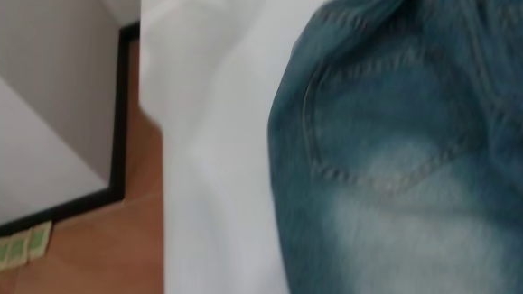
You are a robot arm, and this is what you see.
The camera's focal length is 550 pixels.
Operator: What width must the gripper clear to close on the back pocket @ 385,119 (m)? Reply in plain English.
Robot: The width across the back pocket @ 385,119 works out to 0.11 metres.
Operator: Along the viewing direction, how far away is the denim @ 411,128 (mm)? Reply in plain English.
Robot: The denim @ 411,128 has a depth from the camera of 388 millimetres.
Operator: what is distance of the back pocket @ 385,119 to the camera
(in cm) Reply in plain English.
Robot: The estimated depth of the back pocket @ 385,119 from the camera is 40 centimetres.
